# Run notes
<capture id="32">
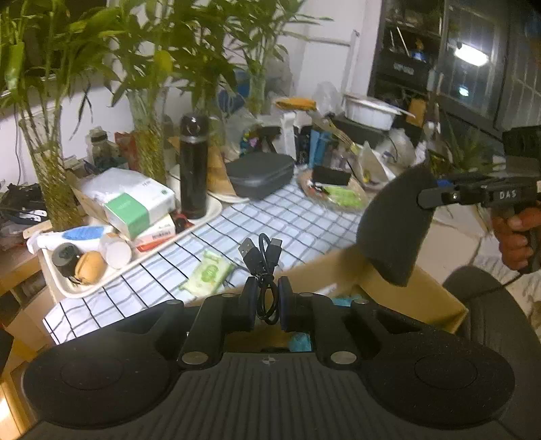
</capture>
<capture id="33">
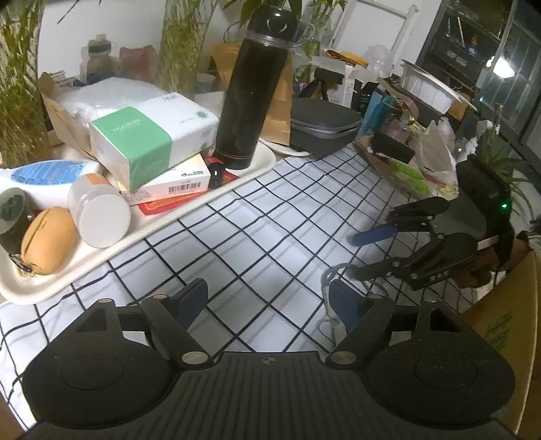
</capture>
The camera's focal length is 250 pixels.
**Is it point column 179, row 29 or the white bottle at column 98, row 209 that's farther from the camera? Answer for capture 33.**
Point column 179, row 29

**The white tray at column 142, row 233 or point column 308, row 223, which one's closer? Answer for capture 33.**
The white tray at column 142, row 233

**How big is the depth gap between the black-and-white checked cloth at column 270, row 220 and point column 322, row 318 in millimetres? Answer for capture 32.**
526 mm

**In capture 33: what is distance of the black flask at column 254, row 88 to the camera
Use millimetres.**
289 mm

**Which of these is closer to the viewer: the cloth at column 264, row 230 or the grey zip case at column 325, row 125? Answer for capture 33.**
The cloth

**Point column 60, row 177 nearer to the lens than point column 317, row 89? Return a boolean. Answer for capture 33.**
True

